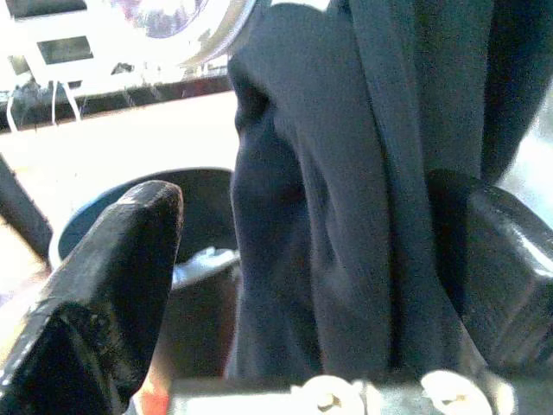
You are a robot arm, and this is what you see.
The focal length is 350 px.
### The surface at <219, 23> from the surface at <135, 194>, distance?
0.301 meters

### Along the viewing direction, how far away is the surface at <219, 23>?
0.330 meters

### How far is the surface at <467, 297> from where the picture was taken?
0.075 meters

### Looking at this photo, what's the depth of the surface at <457, 215>?
0.076 meters

### So how far away from us is the surface at <133, 373> in this picture?
0.066 meters

